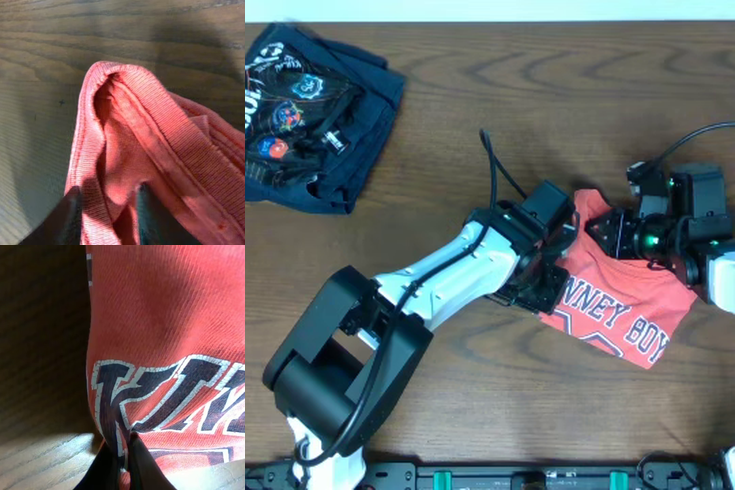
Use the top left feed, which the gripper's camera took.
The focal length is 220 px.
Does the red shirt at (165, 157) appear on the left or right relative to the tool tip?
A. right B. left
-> A.
